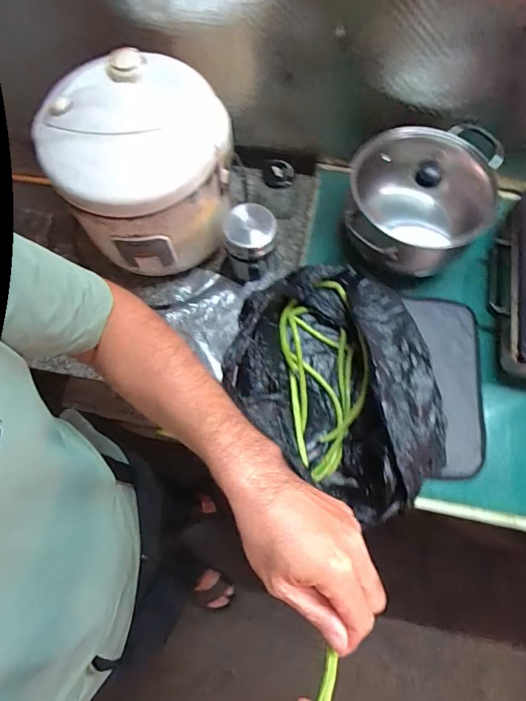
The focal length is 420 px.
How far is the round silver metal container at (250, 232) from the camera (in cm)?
64.7
